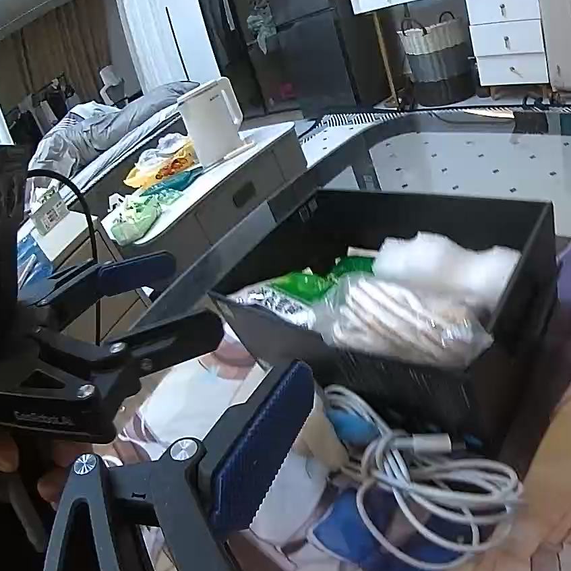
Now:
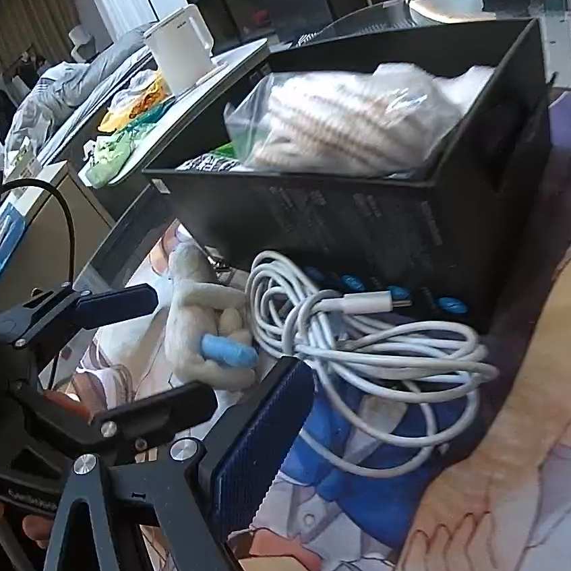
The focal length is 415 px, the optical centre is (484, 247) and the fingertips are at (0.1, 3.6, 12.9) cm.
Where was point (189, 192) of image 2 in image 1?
[257, 328]
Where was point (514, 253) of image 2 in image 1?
[520, 397]
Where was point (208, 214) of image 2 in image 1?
[276, 348]
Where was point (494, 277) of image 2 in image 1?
[504, 419]
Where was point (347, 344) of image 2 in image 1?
[413, 472]
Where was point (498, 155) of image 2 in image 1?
[515, 329]
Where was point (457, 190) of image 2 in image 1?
[484, 368]
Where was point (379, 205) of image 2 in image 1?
[428, 381]
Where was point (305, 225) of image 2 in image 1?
[364, 377]
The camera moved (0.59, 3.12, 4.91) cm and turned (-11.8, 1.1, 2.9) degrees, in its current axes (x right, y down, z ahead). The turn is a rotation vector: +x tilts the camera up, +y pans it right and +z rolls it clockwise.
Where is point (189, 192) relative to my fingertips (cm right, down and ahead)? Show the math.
In image 1: (257, 328)
Lens distortion: too large to triangulate
Depth ≈ 14.9 cm
Right of the camera ≈ -13.1 cm
Down from the camera ≈ -2.4 cm
Offset = (right, down, depth) - fingertips = (-13.1, -2.4, 14.9) - (0.1, 3.6, 12.9) = (-13.2, -6.0, 2.0) cm
Would closing now pinch that exact spot? no
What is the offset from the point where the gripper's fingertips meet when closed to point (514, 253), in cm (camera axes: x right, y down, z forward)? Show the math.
In image 1: (520, 397)
Lens distortion: too large to triangulate
Depth ≈ 17.1 cm
Right of the camera = (x - centre x) * depth / focal length = (514 - 484) * 17.1 / 415 = 1.2 cm
Down from the camera = (y - centre y) * depth / focal length = (253 - 247) * 17.1 / 415 = 0.2 cm
Offset = (right, down, depth) - fingertips = (1.2, 0.2, 17.1) - (0.1, 3.6, 12.9) = (1.1, -3.4, 4.2) cm
Would closing now pinch that exact spot? no
